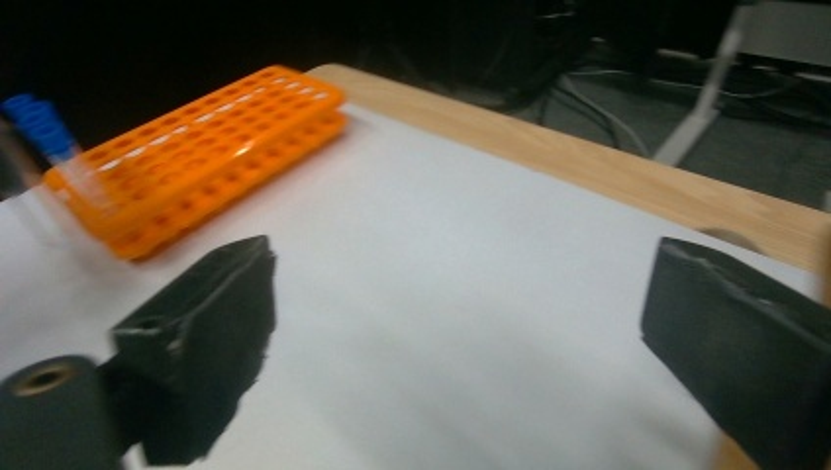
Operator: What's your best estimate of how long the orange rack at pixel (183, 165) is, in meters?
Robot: 0.238
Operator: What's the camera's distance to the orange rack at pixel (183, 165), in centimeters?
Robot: 34.5
